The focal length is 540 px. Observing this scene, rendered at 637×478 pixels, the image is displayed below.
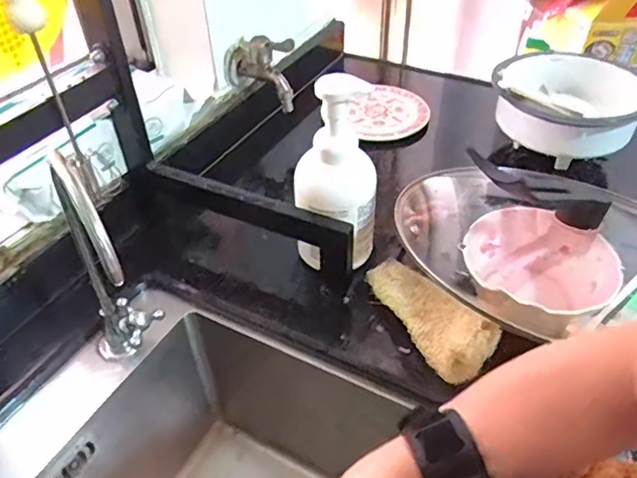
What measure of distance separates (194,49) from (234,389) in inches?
17.19

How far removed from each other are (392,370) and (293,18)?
164.5cm

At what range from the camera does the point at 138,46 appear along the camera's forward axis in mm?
753

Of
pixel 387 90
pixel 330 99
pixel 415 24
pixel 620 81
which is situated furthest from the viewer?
pixel 415 24

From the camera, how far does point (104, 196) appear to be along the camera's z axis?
522 millimetres

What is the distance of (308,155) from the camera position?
515mm

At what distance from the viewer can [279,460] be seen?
65.5cm

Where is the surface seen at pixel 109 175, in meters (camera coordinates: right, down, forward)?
(-0.221, -0.067, 0.573)

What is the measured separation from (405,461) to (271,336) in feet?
0.818

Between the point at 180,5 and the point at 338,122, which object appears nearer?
the point at 338,122

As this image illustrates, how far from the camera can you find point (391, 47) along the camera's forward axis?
185.7cm

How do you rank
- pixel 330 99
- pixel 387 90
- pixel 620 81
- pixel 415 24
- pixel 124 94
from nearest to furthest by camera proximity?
pixel 330 99 → pixel 124 94 → pixel 620 81 → pixel 387 90 → pixel 415 24

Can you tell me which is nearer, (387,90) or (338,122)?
(338,122)

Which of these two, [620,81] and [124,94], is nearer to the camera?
[124,94]

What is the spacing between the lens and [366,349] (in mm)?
510

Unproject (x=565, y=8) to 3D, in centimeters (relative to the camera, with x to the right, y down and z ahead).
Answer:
(61.9, -57.7, 135.5)

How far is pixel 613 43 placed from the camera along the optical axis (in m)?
1.288

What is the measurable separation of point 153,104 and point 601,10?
1.099 metres

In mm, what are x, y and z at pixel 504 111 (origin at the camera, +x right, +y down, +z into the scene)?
(237, -163, 690)

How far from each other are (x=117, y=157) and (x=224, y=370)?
28.2 cm

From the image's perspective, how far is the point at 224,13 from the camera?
6.188 feet

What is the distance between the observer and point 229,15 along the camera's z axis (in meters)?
1.891

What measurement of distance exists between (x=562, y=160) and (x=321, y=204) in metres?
0.358
